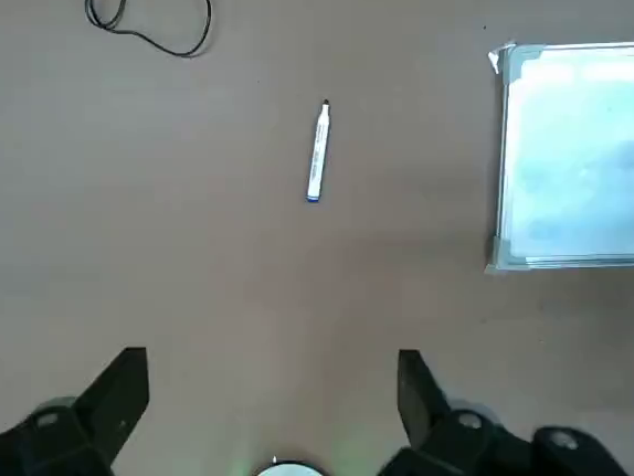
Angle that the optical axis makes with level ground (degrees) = 77
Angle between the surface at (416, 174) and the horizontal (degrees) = 0
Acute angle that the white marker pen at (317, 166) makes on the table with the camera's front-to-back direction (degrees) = 12
